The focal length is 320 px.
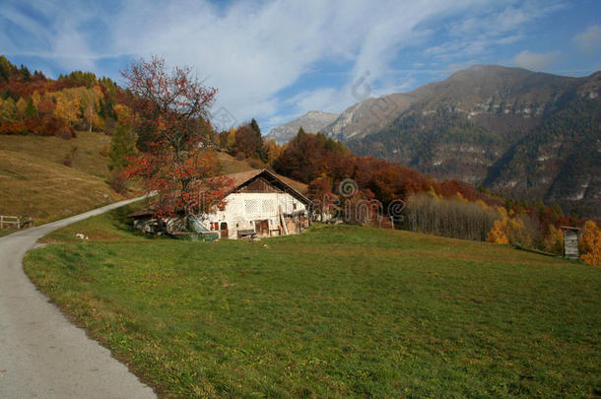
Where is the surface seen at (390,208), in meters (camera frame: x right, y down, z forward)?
(19.04, 1.87, 67.44)

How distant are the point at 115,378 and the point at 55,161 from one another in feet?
249

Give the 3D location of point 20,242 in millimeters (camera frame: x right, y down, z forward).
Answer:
(-14514, 2245, 16531)

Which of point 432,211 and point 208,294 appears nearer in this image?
point 208,294

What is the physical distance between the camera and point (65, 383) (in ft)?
15.5

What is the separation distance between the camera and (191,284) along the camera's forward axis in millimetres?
12844

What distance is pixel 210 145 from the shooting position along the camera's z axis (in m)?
28.4

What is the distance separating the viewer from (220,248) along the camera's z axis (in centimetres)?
2092

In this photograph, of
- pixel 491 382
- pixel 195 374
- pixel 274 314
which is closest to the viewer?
pixel 195 374

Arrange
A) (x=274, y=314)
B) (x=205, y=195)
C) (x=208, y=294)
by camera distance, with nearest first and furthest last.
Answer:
(x=274, y=314) < (x=208, y=294) < (x=205, y=195)

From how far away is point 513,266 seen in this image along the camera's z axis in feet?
67.6

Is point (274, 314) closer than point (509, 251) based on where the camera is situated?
Yes

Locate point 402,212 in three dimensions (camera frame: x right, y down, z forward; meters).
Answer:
(19.78, 2.48, 61.94)

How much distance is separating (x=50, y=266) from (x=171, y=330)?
24.3 feet

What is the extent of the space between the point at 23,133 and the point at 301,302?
315ft

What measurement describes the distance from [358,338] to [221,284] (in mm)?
6918

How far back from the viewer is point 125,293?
1069 centimetres

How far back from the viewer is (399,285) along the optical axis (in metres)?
14.4

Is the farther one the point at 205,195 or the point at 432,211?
the point at 432,211

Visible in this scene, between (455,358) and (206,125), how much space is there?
26177mm

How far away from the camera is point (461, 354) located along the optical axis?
754 cm

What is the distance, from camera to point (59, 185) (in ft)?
136

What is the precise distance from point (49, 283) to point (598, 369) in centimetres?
1413
